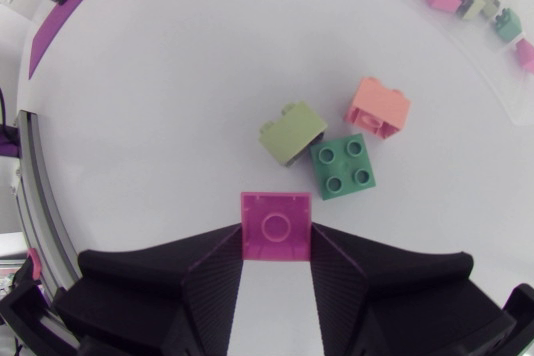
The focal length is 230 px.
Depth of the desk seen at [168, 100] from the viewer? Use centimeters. 15.8 centimeters
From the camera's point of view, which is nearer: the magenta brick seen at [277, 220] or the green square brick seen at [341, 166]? the magenta brick
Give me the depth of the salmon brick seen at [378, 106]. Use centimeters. 10.9 centimeters
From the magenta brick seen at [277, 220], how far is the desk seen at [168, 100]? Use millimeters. 129 millimeters
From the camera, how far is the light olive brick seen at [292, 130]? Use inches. 4.5 inches
